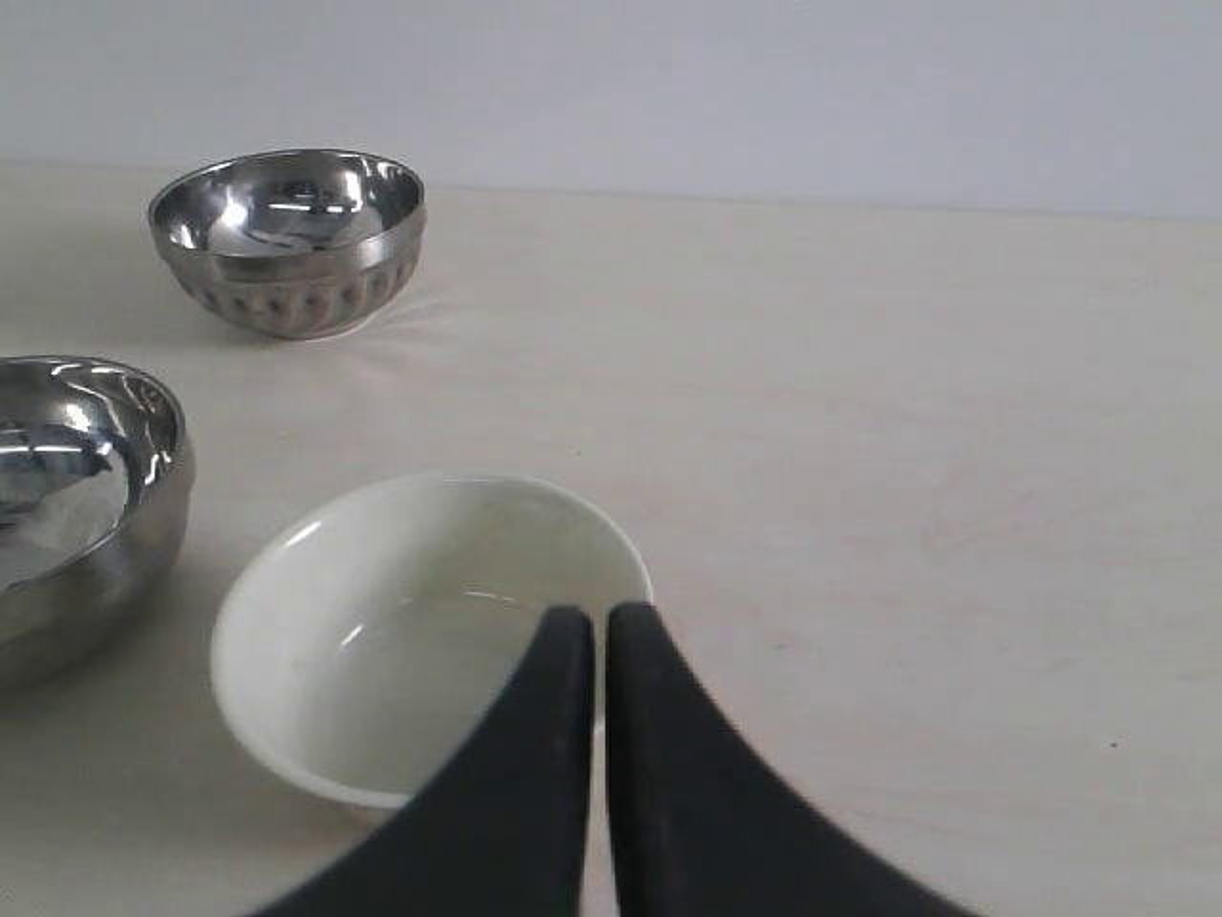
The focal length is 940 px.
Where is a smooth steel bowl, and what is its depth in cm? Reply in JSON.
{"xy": [67, 503], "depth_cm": 35.6}
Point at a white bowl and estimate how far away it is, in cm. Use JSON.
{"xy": [419, 627], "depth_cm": 34.5}
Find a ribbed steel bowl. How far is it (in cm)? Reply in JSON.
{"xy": [291, 235], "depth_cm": 53.4}
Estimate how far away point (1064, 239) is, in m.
0.62
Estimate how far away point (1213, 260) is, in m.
0.60
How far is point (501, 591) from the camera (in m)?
0.35
